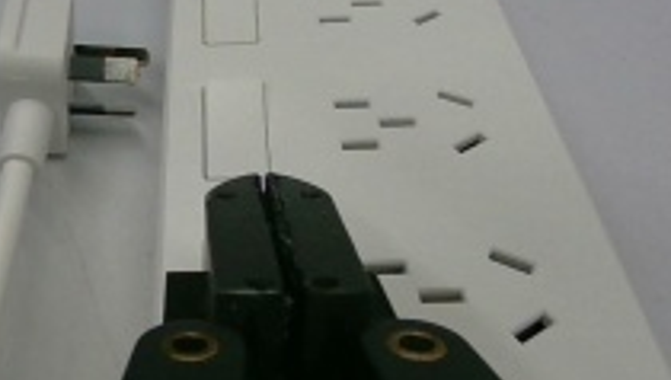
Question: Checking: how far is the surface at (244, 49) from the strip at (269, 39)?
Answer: The distance of the surface at (244, 49) from the strip at (269, 39) is about 7mm.

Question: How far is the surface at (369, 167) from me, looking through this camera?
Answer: The distance from the camera to the surface at (369, 167) is 147mm.

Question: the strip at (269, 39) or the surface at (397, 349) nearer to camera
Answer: Looking at the strip at (269, 39) and the surface at (397, 349), what sits nearer the lens is the surface at (397, 349).

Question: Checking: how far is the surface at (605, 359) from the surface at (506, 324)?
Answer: The distance from the surface at (605, 359) to the surface at (506, 324) is 16mm.

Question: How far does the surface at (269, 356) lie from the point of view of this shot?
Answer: In camera coordinates, the surface at (269, 356) has a depth of 76mm.

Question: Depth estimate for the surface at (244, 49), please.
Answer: The surface at (244, 49) sits 168mm from the camera.

